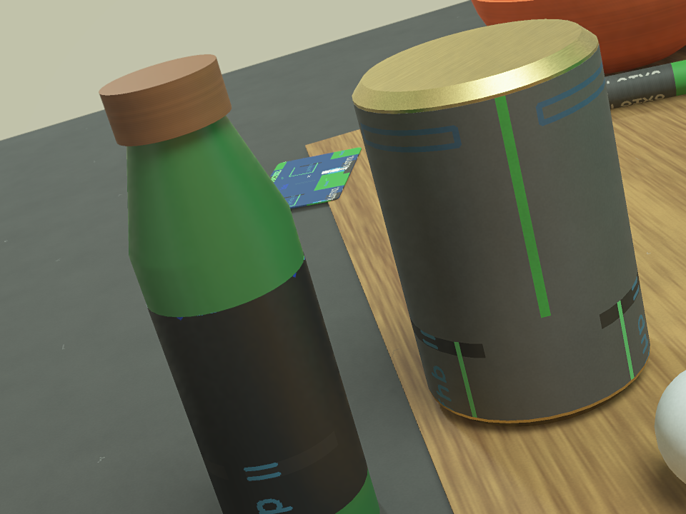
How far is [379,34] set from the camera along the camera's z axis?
3.164ft

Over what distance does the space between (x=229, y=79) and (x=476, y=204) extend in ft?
2.260

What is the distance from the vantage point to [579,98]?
0.960 feet

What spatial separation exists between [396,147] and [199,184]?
2.68 inches

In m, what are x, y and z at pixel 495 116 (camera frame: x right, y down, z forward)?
(0.041, -0.038, 0.285)

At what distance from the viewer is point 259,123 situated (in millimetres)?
778

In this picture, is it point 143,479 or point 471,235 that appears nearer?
point 471,235

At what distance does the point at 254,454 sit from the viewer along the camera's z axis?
0.277 m

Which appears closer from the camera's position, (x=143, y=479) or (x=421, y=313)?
(x=421, y=313)

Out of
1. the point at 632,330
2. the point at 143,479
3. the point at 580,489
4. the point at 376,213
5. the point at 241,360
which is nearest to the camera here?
the point at 241,360

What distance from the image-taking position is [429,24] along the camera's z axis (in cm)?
94.7

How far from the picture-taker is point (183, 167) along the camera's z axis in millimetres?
255

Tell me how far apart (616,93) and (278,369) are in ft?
1.207

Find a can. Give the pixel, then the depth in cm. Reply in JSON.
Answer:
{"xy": [508, 219], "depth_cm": 29.6}

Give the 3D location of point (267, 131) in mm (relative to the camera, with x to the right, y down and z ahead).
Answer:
(-53, -88, 748)

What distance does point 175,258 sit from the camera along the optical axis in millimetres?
258

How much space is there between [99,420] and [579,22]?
35.8cm

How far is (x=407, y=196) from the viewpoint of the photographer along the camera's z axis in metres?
0.306
